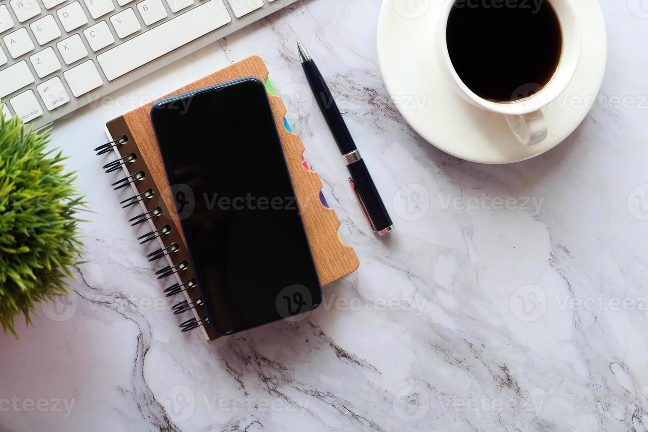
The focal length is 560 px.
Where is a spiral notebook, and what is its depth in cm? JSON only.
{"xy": [161, 197], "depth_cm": 35.8}
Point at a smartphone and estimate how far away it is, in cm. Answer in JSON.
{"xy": [236, 206], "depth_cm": 34.5}
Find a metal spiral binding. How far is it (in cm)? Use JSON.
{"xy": [153, 234], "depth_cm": 36.7}
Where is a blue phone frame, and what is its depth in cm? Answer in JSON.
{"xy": [292, 187], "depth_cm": 34.8}
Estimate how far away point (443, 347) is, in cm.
37.4
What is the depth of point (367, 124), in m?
0.371
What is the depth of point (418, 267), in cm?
37.6
